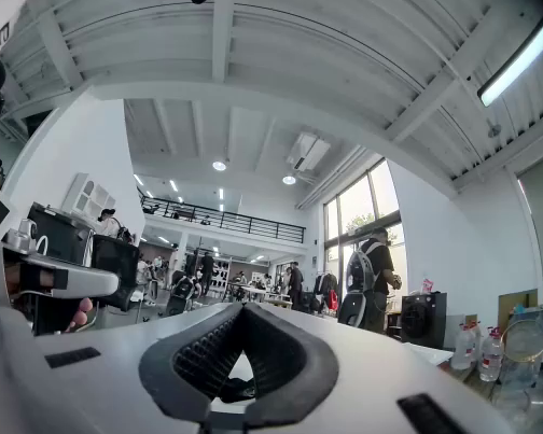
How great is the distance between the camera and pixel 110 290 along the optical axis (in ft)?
0.394

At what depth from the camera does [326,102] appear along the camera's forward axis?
4.560ft

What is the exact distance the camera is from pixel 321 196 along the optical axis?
614.5cm

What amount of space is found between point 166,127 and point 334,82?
16.639 ft

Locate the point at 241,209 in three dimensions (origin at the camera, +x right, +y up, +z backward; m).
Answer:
(-1.156, 0.304, -6.315)

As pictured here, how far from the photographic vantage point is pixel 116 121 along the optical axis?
206.2 centimetres

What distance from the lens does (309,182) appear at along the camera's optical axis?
20.188ft

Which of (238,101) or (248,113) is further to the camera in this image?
(248,113)

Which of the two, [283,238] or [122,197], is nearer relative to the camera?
[122,197]

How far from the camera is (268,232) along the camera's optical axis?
6.365 metres

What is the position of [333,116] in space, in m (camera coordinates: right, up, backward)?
(0.596, 0.921, -1.376)

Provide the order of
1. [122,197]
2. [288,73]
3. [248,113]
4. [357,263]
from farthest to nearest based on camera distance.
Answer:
[248,113]
[122,197]
[357,263]
[288,73]

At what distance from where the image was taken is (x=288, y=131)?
4593mm

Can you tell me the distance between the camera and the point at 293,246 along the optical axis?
6.343 meters

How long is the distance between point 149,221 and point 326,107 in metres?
6.434

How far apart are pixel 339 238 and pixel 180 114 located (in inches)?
244.91

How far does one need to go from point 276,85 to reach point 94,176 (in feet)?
10.351

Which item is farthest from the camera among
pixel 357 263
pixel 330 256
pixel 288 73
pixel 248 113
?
pixel 330 256

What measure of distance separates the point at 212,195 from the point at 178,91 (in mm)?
5181

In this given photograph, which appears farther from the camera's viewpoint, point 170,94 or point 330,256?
point 330,256

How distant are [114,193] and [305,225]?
21.185 feet

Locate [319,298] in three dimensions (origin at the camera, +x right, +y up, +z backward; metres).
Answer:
(1.493, -2.427, -4.580)

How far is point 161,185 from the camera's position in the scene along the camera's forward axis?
213.56 inches
